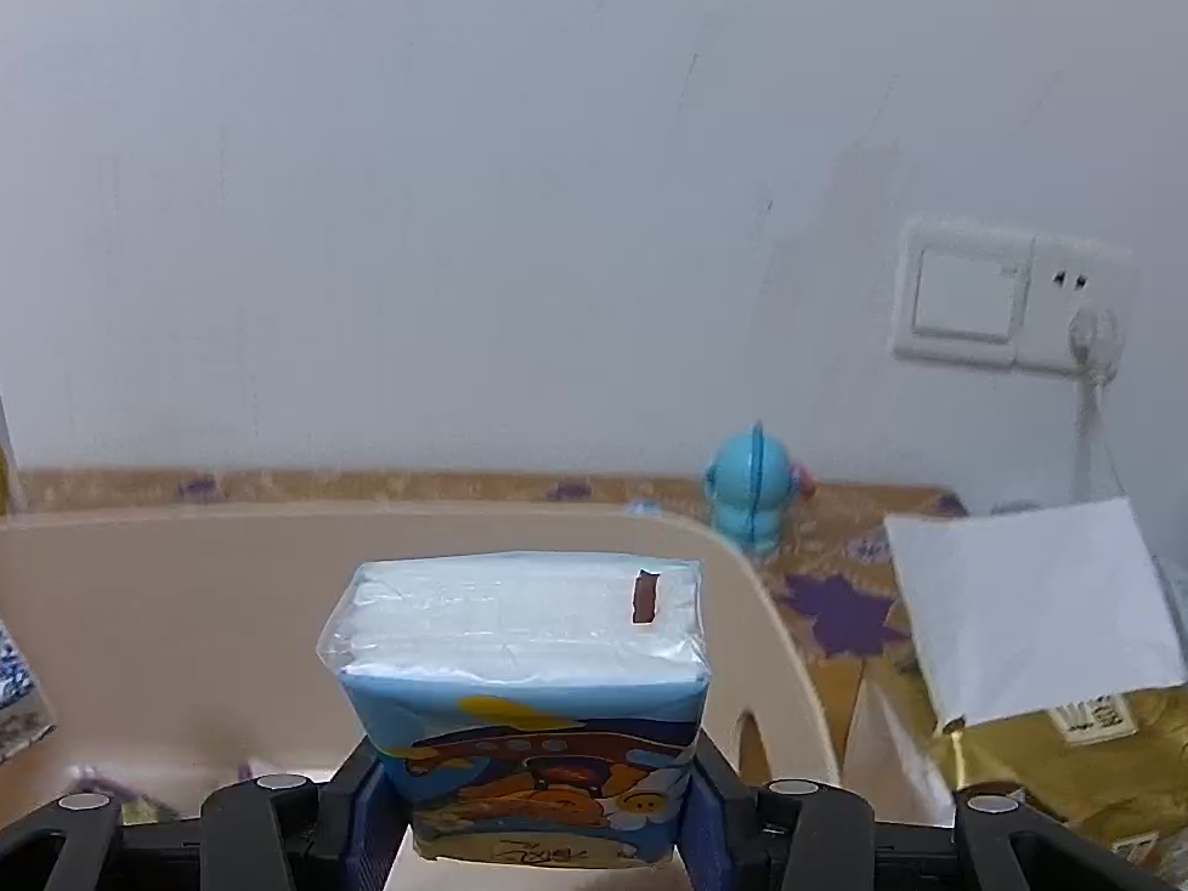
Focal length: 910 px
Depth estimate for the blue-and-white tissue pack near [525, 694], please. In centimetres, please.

10.0 cm

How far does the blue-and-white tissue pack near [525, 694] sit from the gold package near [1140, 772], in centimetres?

26.0 cm

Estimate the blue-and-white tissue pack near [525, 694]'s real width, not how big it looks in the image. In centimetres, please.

4.0 cm

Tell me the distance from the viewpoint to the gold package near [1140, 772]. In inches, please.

9.8 in

